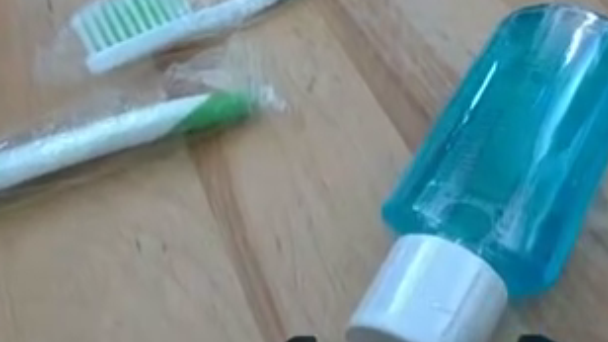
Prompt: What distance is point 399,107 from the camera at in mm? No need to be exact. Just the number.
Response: 156

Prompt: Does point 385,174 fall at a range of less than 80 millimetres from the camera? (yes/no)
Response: No.

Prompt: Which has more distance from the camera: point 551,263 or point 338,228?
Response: point 338,228

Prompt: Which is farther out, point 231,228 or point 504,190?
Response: point 231,228

